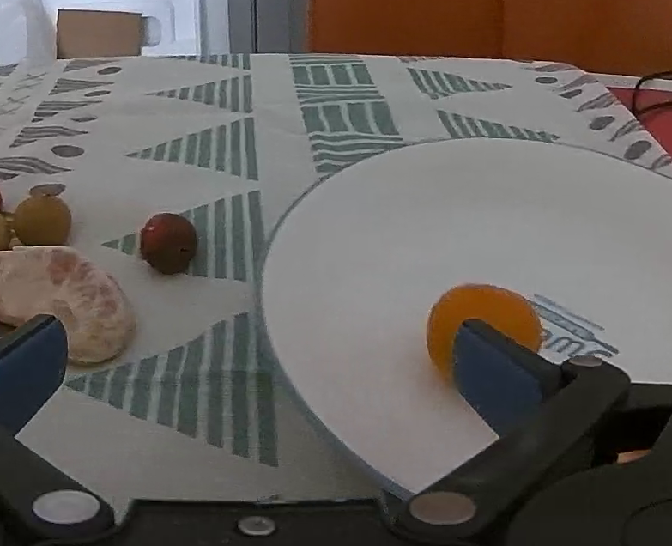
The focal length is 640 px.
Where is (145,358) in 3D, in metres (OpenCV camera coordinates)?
(-0.068, 0.032, 0.224)

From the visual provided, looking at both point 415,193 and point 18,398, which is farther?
point 415,193

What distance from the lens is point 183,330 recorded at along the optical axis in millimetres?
236

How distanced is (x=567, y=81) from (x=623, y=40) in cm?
30.5

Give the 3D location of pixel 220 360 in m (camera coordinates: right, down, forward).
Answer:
(-0.040, 0.031, 0.225)

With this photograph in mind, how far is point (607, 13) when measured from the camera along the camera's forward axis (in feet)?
2.221

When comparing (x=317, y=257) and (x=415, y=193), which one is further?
(x=415, y=193)

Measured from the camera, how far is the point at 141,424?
0.658 ft

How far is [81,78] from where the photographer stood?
1.426 ft

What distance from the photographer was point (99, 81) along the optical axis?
16.93 inches

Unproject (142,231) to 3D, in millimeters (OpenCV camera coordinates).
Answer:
(-81, -16, 259)

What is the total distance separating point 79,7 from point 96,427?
162.3cm

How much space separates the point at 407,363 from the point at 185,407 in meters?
0.076

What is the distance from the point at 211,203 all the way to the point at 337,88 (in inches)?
6.48

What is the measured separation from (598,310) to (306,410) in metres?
0.140

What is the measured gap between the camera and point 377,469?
14.9cm

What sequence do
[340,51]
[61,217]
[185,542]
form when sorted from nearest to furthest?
[185,542] → [61,217] → [340,51]

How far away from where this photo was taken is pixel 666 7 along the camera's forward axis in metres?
0.639

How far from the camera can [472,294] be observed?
0.677 ft

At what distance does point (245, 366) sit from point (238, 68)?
29.5 centimetres

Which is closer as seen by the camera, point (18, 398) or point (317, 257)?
point (18, 398)

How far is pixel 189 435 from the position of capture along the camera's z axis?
0.652 ft

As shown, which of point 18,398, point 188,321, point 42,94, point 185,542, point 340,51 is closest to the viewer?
point 185,542
